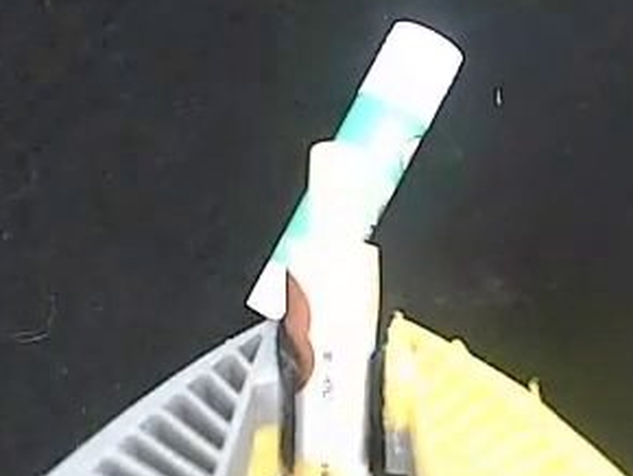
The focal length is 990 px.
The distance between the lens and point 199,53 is 24.5 cm.
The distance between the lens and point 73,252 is 24.2 cm.
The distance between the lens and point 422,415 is 11.8 cm.
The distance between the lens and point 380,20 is 25.7 cm.
